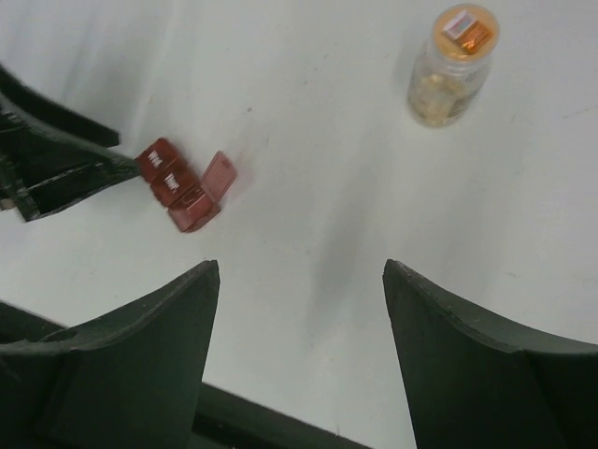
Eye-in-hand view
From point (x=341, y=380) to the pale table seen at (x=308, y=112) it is 23.3 cm.
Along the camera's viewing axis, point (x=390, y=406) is 29.2 cm out.
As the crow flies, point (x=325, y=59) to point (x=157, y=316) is 30.6 cm.
